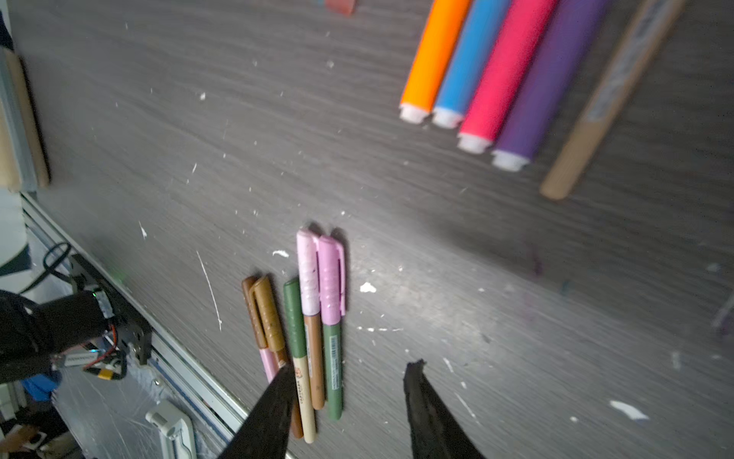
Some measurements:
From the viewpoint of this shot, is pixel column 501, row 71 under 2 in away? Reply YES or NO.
NO

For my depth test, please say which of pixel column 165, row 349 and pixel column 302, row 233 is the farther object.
pixel column 165, row 349

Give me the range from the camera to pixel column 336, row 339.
7.2 in

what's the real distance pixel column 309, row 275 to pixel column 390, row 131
4.1 in

